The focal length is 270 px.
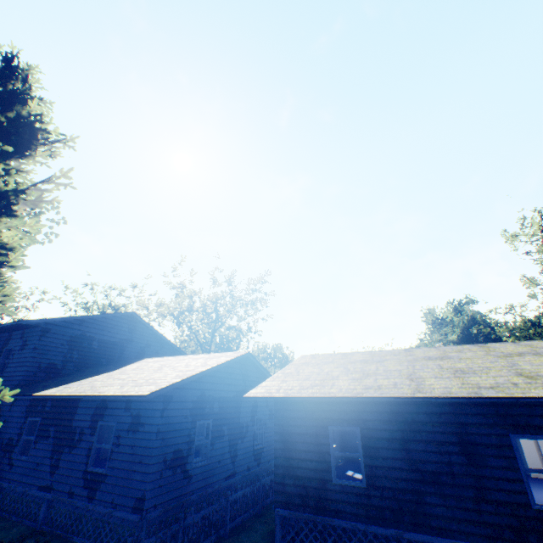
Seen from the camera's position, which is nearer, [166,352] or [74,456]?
[74,456]

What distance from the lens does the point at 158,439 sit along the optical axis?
9383 millimetres

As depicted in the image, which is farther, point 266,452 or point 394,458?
point 266,452

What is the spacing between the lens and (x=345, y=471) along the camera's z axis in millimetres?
14273

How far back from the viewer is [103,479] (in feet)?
31.3

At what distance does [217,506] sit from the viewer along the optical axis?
940 cm

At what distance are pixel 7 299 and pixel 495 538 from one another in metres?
14.6

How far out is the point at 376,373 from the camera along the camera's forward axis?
10.2 meters

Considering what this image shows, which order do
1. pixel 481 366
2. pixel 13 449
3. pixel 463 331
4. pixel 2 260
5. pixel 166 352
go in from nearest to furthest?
1. pixel 2 260
2. pixel 481 366
3. pixel 13 449
4. pixel 166 352
5. pixel 463 331

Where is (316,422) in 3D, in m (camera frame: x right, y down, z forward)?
(1.57, 5.35, 9.59)

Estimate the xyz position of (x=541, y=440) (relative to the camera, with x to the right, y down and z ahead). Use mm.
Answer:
(13787, 8636, 13852)

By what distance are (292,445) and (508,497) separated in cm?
600

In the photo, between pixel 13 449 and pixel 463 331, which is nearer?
pixel 13 449

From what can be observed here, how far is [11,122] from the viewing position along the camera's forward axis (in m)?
8.16

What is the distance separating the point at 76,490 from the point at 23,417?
5.66 m

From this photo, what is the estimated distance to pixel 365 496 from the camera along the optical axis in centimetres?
823

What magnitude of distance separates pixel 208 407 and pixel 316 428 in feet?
16.3

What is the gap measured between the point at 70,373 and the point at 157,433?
9.85 metres

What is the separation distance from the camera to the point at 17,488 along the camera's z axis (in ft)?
36.3

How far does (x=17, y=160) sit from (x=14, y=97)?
2.37 meters

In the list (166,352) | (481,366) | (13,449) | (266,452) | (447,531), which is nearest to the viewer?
(447,531)

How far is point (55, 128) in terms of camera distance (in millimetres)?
9953

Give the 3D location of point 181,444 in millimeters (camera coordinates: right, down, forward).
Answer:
(-3384, 6528, 10266)
